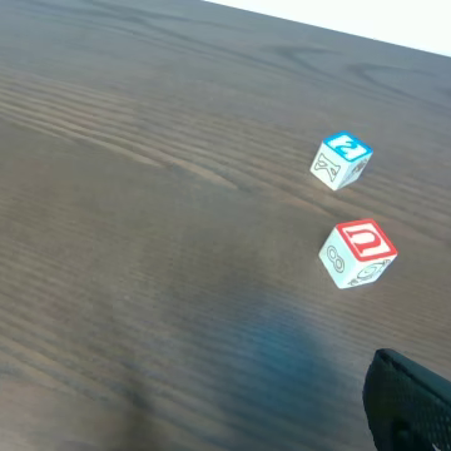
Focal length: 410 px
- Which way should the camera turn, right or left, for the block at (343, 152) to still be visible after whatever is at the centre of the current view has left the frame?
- Right.
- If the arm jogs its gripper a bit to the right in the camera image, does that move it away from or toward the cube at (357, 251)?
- Toward.
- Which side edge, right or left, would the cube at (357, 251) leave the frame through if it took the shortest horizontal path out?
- Right.
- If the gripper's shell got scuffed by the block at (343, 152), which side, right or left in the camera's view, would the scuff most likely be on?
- Right.
